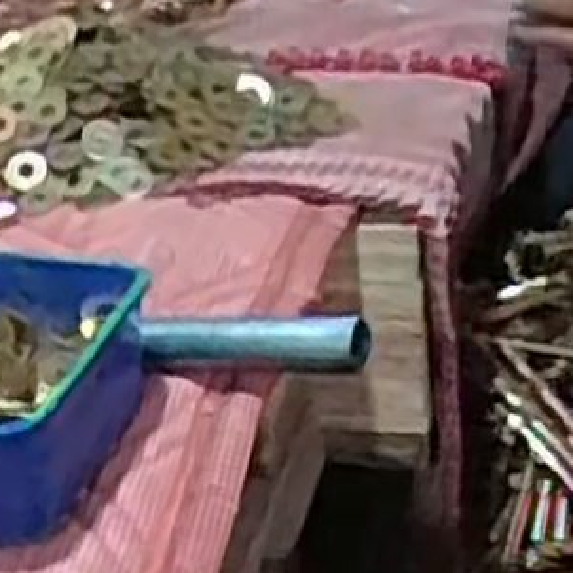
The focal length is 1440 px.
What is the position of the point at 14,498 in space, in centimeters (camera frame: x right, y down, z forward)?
(-10.3, 8.0, 53.8)

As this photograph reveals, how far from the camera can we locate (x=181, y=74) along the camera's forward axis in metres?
0.957

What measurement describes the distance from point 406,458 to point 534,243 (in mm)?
318

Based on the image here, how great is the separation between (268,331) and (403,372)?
27.5 cm

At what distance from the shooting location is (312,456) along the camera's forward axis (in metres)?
0.910

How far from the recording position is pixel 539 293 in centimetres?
118.3

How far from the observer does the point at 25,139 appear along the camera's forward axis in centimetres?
89.4

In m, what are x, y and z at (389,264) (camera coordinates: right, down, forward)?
(0.061, -0.012, 0.862)

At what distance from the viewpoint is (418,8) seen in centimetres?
120.9

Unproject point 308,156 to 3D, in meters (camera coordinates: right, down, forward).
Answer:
(0.013, -0.081, 0.918)

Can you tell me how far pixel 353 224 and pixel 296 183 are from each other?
5.2 cm

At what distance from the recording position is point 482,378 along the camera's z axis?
1.121 m

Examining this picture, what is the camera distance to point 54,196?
2.826ft

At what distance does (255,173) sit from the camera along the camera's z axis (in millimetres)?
882

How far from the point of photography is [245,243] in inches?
30.79
